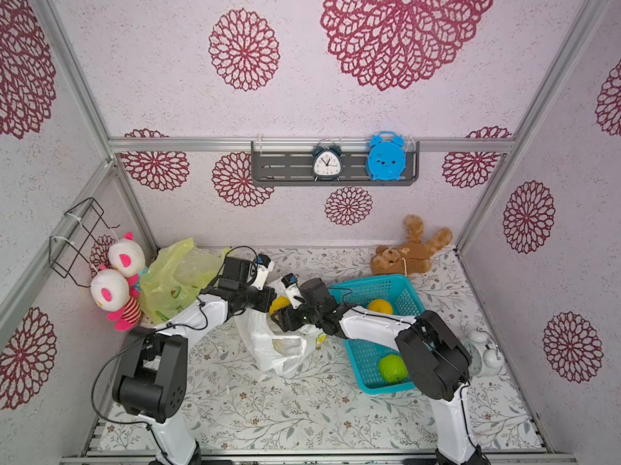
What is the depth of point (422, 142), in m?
0.932
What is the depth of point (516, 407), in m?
0.861
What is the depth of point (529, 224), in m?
0.934
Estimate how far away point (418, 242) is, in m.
1.162
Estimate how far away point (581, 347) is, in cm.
76.7
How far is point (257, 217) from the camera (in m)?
1.177
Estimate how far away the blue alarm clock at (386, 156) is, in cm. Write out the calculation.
True size ≈ 10.8 cm
Edge pixels: (367, 156), (406, 156)
Apparent size = 406 − 367 = 39 px
Focal length ≈ 320 px
Distance = focal length × true size / apparent size = 320 × 10.8 / 39 = 88.6 cm
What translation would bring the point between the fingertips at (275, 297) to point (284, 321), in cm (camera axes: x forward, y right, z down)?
-6.8, 2.6, 6.1
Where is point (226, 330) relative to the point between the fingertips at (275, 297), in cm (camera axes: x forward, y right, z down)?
6.9, -15.9, 10.6
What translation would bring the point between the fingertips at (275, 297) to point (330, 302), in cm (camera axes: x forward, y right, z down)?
-15.6, 14.2, 0.3
